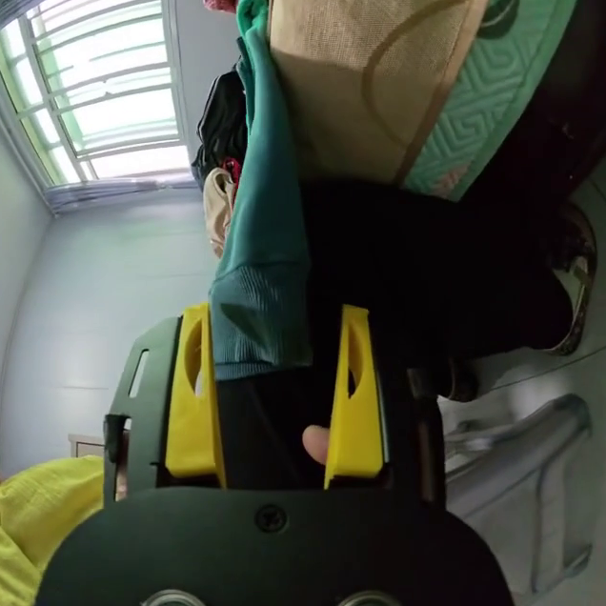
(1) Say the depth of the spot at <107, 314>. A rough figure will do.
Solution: About 282cm
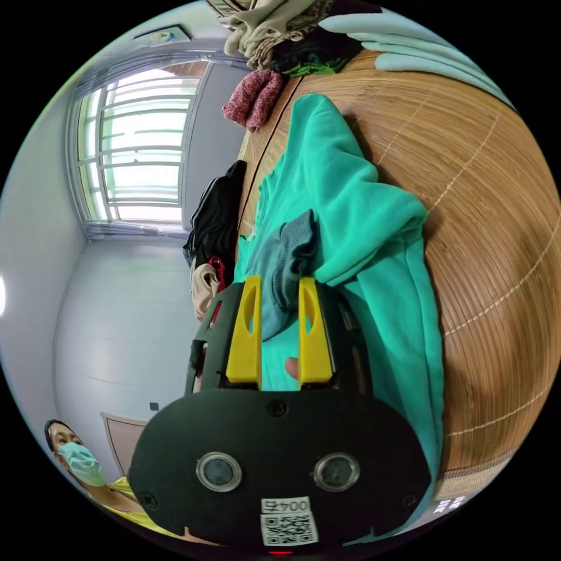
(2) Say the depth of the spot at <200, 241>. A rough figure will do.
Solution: About 107cm
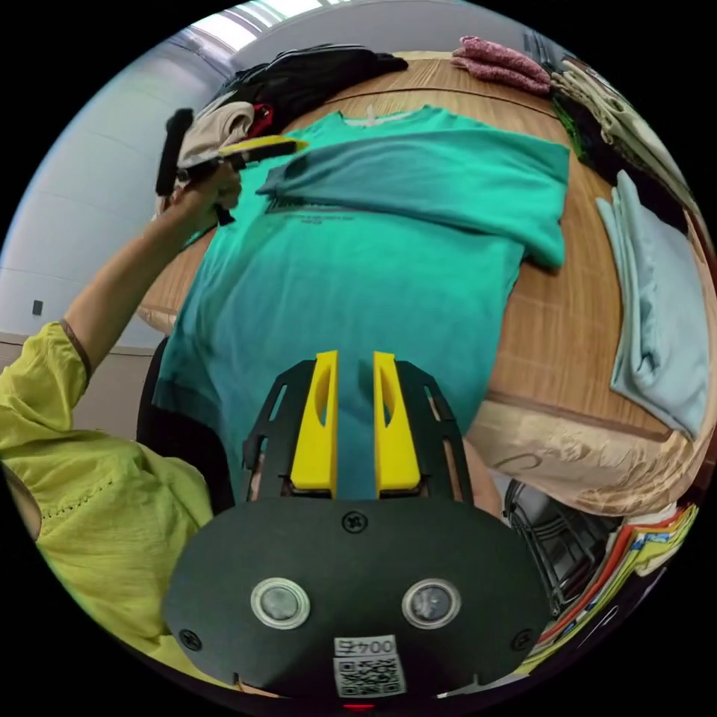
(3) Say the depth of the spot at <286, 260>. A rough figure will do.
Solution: About 36cm
